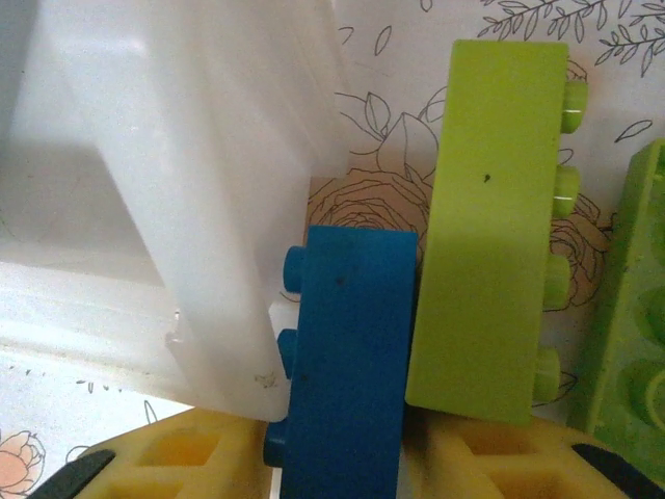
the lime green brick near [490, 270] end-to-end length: 0.065 meters
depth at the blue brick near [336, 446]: 0.068 meters
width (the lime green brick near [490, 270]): 0.019 meters
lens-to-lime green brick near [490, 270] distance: 0.065 meters
